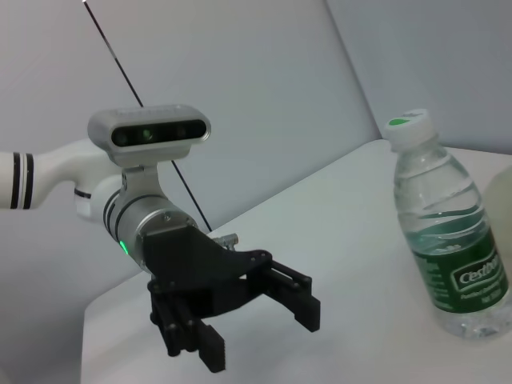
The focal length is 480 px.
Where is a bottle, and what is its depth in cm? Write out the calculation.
Position in the image: (443, 220)
Edge pixels: (408, 112), (481, 337)
Size in the image = sqrt((481 - 408)^2 + (337 - 112)^2) = 237 px
Actual size ≈ 17.8 cm
Distance from the camera = focal length * actual size / size in the image = 480 * 17.8 / 237 = 36.1 cm
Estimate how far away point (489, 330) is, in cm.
36.4
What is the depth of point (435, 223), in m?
0.339
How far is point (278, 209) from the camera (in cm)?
80.6
